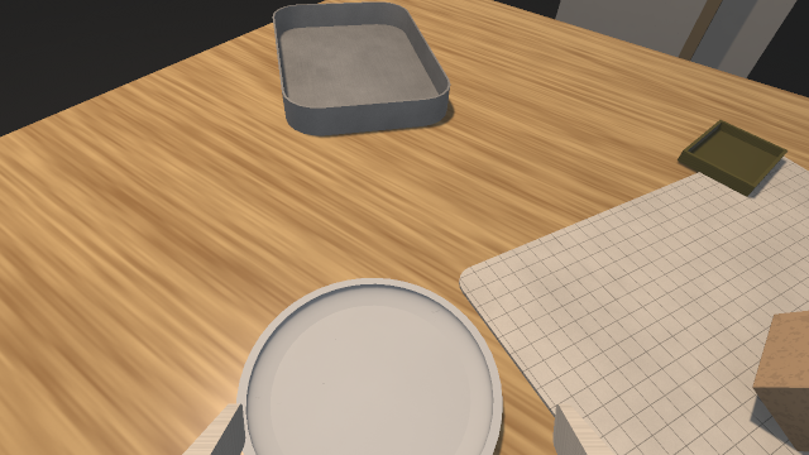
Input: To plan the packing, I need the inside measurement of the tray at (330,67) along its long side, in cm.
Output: Around 21 centimetres
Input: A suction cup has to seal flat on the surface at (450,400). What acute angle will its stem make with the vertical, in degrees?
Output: Around 0°
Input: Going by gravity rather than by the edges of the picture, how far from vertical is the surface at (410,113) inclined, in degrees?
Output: Around 0°
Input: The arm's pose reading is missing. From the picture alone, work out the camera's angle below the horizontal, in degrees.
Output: Around 47°
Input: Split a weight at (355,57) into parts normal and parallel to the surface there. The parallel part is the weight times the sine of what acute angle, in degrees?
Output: Around 0°
